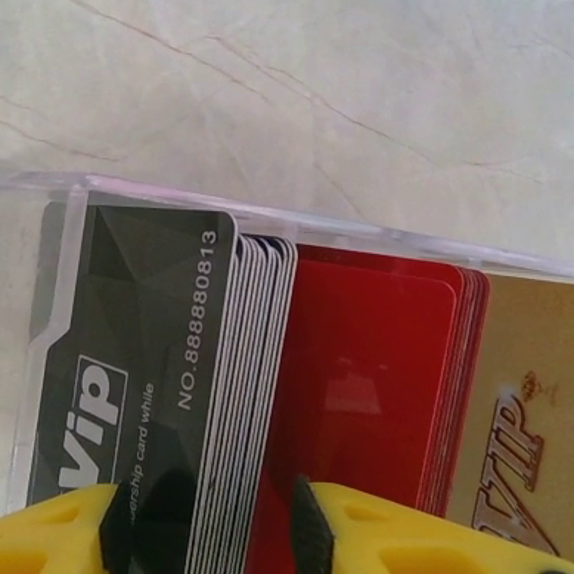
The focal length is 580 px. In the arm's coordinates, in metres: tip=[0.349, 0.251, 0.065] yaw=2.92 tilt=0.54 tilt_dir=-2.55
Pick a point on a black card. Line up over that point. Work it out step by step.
Black card: pixel (132, 366)
Where the gripper would land: (211, 514)
Error right in the picture ≈ -0.010 m
Error up in the picture ≈ 0.023 m
Picture right, in the arm's axes = (cos(yaw), sin(yaw)) = (cos(2.92), sin(2.92)) = (-0.976, 0.220)
Picture up, in the arm's axes = (-sin(yaw), cos(yaw)) = (-0.220, -0.976)
Move = error right × picture right + error up × picture up = -0.010 × (-0.976, 0.220) + 0.023 × (-0.220, -0.976) = (0.005, -0.025) m
Target = tip + move = (0.349, 0.251) + (0.005, -0.025) = (0.354, 0.226) m
Distance to move = √(0.005² + (-0.025)²) = 0.025 m
Lined up to begin with (within 0.02 m)? 0.025 ≥ 0.02, so no
